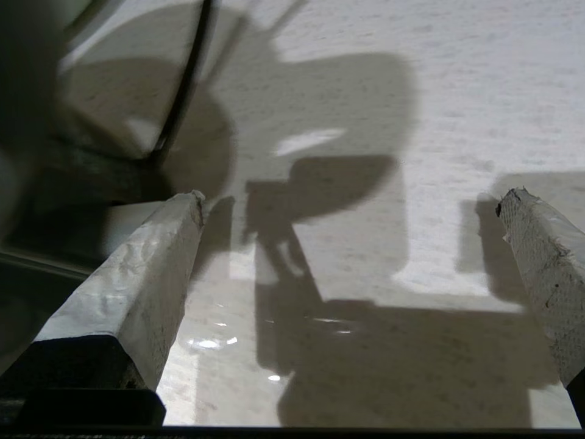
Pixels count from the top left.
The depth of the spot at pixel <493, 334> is 14.8 centimetres.
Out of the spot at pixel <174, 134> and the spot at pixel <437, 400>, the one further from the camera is the spot at pixel <174, 134>.
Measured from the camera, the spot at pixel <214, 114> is 22.0 centimetres away.
